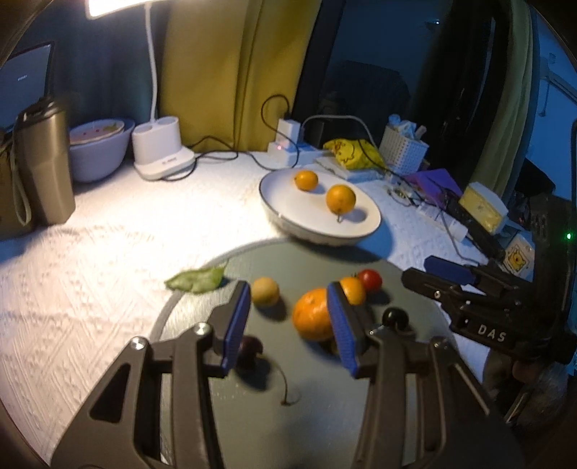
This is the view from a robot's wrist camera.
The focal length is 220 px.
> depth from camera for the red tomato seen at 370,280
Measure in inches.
8.1 inches
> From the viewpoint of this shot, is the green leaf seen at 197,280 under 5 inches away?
no
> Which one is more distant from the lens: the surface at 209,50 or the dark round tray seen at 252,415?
the surface at 209,50
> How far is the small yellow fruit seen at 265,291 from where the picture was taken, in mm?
177 millimeters
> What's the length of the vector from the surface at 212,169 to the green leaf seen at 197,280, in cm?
23.6 centimeters
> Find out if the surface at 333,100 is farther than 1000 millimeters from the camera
no
